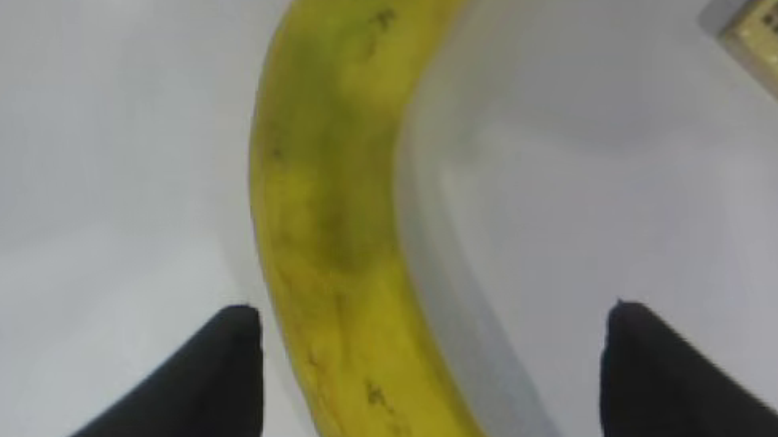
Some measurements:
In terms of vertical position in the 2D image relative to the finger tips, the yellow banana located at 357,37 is further up.
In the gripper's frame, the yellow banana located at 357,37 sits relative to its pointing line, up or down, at 1.5 in up.
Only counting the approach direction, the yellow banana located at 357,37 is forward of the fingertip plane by 2.3 in.
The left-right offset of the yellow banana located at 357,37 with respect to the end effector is 0.6 in left.
